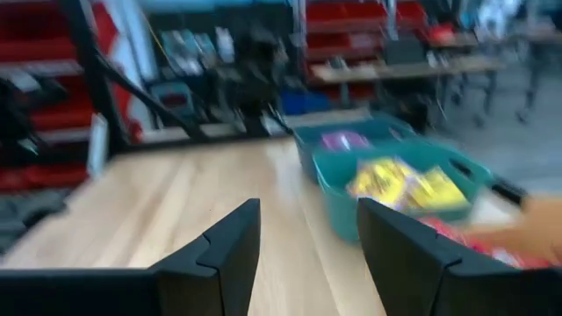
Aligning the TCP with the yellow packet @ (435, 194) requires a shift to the right.
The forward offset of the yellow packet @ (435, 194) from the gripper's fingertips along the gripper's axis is 23.5 centimetres.
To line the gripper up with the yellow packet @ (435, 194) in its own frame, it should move 19.1 centimetres to the right and 11.7 centimetres down.
